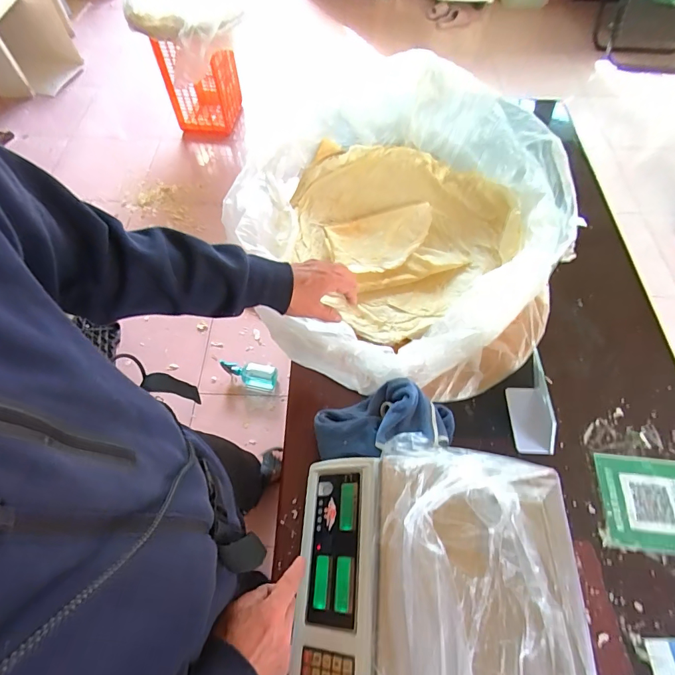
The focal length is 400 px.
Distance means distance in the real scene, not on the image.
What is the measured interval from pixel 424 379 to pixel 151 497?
45.8 centimetres

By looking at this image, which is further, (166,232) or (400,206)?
(400,206)

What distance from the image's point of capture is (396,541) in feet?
1.514

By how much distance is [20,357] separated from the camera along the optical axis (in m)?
0.195

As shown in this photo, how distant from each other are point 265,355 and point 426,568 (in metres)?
1.226

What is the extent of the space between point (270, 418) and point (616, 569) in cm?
109.9

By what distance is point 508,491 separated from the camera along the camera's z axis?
477mm

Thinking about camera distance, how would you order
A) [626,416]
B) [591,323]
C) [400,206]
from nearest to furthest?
1. [626,416]
2. [591,323]
3. [400,206]

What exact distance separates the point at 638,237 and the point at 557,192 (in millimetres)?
1297

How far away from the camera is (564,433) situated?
2.139 feet

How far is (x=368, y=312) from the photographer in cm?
76.0

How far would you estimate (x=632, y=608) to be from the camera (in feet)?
1.759

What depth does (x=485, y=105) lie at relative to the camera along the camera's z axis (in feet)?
2.625

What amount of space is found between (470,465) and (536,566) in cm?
12.1

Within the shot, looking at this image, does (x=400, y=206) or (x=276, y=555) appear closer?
(x=276, y=555)

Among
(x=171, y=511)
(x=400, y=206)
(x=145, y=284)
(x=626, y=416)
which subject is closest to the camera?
(x=171, y=511)

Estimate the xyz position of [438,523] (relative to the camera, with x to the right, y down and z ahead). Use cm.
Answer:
(12.1, 22.3, 48.3)

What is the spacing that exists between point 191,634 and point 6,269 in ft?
0.965

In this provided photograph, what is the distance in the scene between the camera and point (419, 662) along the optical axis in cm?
40.8

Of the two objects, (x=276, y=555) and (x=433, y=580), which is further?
(x=276, y=555)

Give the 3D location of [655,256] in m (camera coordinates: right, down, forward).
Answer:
(1.376, -0.352, 1.741)

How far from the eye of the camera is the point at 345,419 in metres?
0.623

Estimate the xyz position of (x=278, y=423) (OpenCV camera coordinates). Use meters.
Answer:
(-0.214, 0.310, 1.449)
